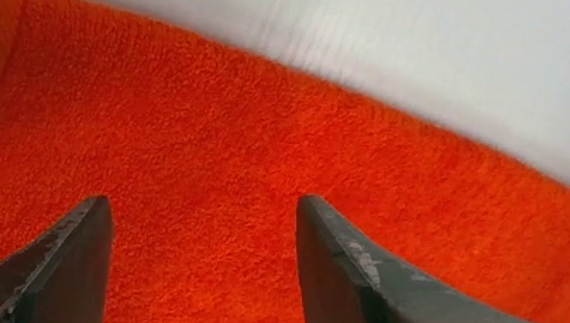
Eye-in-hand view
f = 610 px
[INFO] depth reading for the spot at <398, 302> (millimetres): 85
[INFO] more distant: the spot at <263, 72> or the spot at <493, 23>: spot at <493, 23>
[INFO] the spot at <432, 270> depth from viewpoint (millimetres): 299
